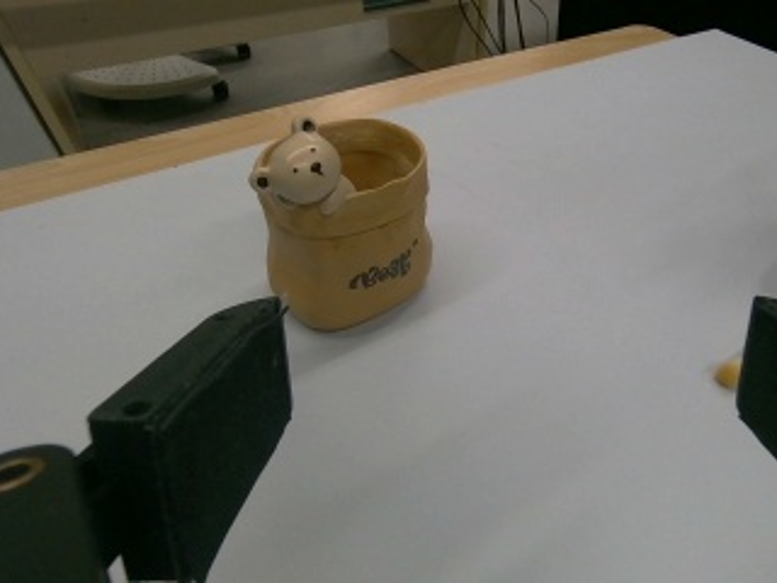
Q: I'm curious how wide the tan ceramic cup is. Give it in cm. Format: JSON
A: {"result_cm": 7.1}
Q: How far does the tan ceramic cup extend at its longest in cm? Format: JSON
A: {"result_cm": 10.3}
Q: how far away is the little bear from the camera in this shot
Give it in cm. Format: JSON
A: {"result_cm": 19.7}
